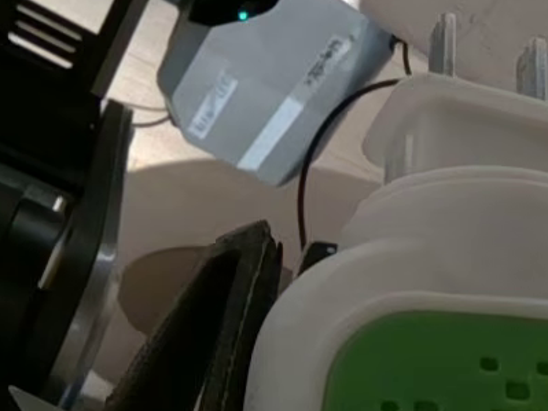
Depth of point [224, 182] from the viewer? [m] 1.442 meters
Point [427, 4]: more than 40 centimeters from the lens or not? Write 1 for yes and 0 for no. 0
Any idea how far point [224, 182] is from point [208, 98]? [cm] 48.3 centimeters
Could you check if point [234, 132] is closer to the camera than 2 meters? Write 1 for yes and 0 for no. 1
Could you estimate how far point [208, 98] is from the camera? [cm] 96.6 centimeters
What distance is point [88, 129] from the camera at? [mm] 680 millimeters
